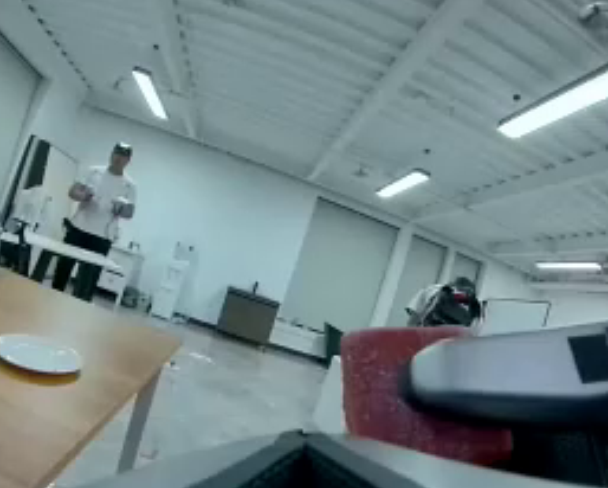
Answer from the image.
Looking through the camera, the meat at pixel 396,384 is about 129mm away.
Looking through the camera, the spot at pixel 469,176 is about 4002mm away.
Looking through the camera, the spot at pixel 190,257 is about 4939mm away.
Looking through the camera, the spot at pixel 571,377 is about 101mm away.
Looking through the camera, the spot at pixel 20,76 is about 3537mm away.
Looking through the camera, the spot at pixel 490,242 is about 5125mm away.
